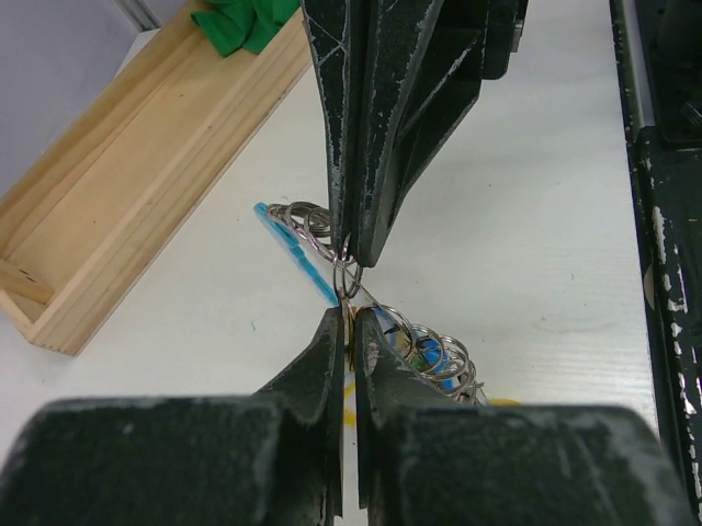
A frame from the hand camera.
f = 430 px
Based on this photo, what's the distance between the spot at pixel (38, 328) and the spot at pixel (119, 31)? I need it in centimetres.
About 57.6 centimetres.
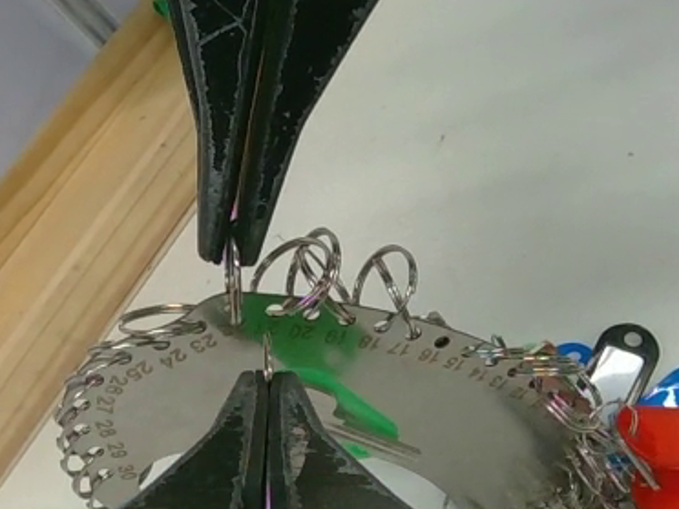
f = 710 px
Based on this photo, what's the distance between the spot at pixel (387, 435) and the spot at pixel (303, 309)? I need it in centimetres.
About 5.7 centimetres.
